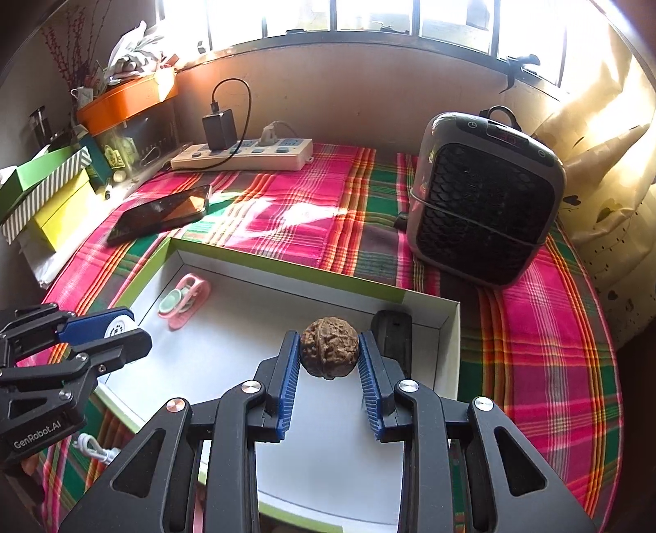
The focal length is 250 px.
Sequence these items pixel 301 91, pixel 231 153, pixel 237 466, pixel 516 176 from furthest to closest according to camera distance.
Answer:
pixel 301 91 → pixel 231 153 → pixel 516 176 → pixel 237 466

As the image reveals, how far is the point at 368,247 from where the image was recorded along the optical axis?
0.757 feet

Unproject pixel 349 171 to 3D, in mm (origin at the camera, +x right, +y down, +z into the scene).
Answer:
(32, -145, 334)

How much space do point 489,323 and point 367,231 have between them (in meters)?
0.14

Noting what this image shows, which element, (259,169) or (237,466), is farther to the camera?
(259,169)

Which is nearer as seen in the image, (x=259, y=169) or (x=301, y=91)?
(x=259, y=169)

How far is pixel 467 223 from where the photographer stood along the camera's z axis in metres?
0.16

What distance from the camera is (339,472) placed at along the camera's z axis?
0.372 feet

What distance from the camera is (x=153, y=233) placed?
0.847 feet

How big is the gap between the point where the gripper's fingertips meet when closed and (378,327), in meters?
0.04

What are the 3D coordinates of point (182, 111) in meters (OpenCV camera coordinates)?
(-0.350, -0.398, 0.444)

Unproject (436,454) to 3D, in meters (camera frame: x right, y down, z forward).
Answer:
(0.028, 0.046, 0.048)

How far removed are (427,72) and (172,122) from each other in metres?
0.56

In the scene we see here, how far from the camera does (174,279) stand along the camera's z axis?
208 mm

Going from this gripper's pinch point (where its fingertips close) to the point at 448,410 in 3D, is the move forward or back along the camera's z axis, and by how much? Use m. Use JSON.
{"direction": "back", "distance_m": 0.061}

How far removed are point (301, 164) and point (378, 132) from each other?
17.2 centimetres

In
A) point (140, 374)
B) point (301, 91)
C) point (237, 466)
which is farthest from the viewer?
point (301, 91)

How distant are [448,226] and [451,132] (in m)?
0.07

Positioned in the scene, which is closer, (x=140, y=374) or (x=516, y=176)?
(x=516, y=176)

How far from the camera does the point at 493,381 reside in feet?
0.47

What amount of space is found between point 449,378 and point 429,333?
4.9 cm

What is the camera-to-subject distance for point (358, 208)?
27.7 cm

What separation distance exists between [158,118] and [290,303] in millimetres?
553

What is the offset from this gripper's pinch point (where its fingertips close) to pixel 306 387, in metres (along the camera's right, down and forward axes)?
(-0.013, 0.035, 0.020)

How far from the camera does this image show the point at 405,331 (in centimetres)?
15.1

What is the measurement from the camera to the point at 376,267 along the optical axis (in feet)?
0.70

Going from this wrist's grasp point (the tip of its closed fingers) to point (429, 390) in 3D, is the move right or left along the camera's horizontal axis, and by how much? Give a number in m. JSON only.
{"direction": "right", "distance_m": 0.034}
